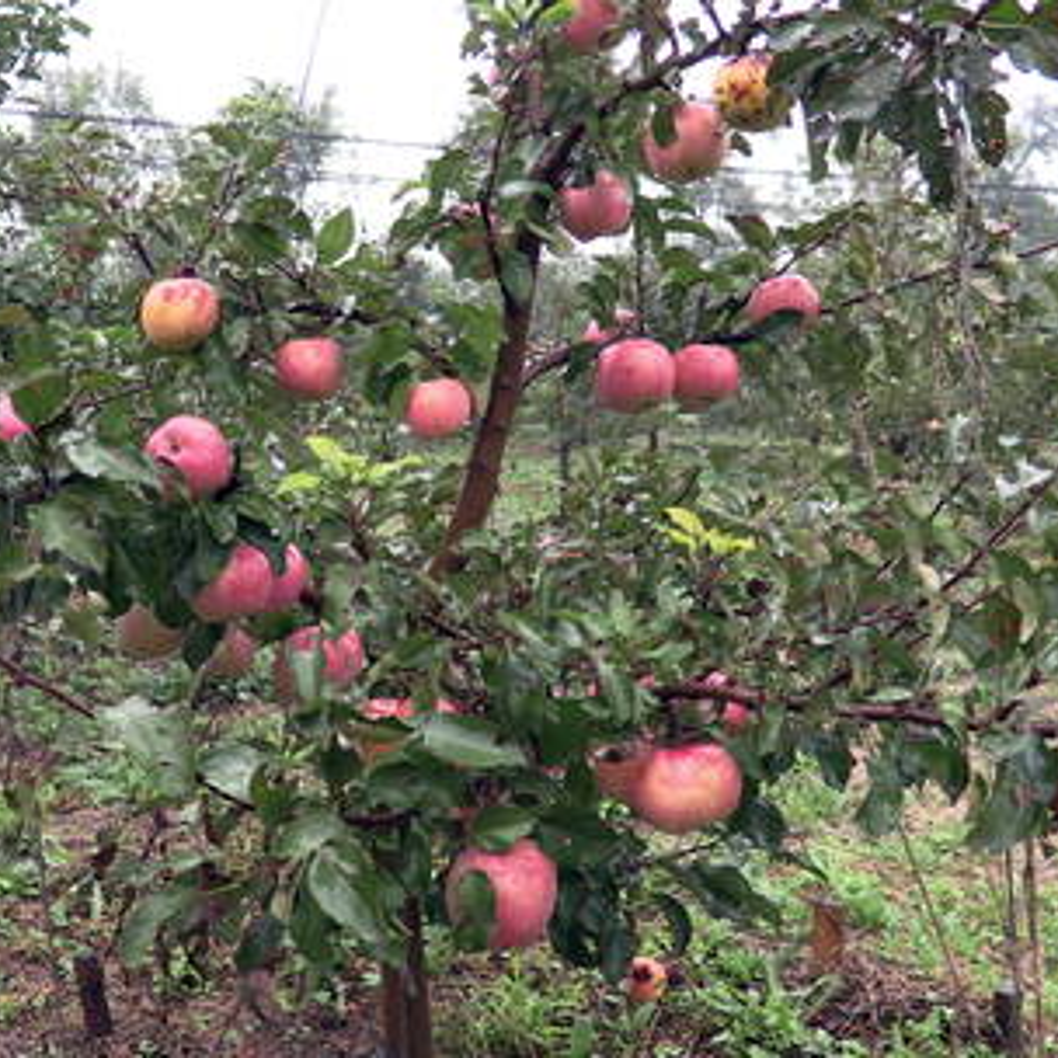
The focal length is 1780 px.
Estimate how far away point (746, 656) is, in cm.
129.3
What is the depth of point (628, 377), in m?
1.580
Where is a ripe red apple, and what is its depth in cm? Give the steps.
Location: (513, 892)
Opposite edges: (478, 850), (544, 934)
Span in the image = √((544 - 478)² + (934 - 850)²) = 107 px
True span ≈ 7.3 cm
Depth = focal length · true span / span in the image = 1780 · 7.3 / 107 = 121.4 cm
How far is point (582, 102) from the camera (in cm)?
137.3
